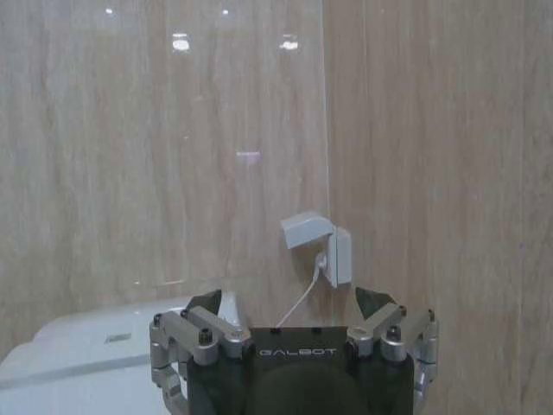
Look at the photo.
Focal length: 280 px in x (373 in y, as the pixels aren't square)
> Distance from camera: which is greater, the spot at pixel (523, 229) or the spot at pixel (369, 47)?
the spot at pixel (369, 47)
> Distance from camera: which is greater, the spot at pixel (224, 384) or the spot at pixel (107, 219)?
the spot at pixel (107, 219)
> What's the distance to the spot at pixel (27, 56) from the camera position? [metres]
about 0.667m
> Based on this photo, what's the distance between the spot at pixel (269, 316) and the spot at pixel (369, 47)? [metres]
about 0.547m
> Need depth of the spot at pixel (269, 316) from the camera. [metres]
about 0.769m
